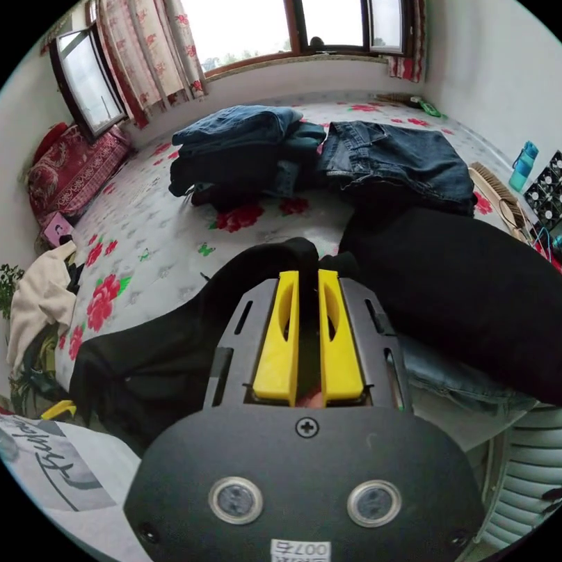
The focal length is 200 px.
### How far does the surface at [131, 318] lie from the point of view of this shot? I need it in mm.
399 mm

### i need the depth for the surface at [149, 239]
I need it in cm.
53.5 cm

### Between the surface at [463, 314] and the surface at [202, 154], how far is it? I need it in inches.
22.7 in

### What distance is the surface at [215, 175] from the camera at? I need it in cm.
41.5 cm

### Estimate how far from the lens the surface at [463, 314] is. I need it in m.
0.156 m

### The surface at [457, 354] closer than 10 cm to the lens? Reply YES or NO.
NO

